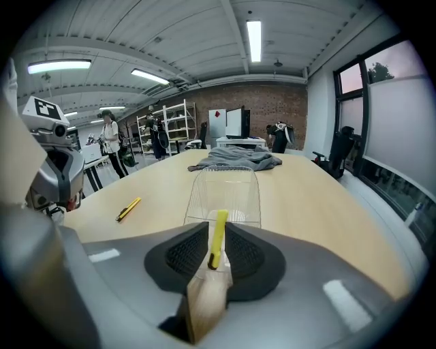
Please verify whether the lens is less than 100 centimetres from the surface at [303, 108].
no
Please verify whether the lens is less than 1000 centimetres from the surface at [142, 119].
yes
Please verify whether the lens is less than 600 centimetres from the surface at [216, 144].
yes
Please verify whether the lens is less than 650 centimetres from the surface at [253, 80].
yes
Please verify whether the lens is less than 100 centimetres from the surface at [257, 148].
yes
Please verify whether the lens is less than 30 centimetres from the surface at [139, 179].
no
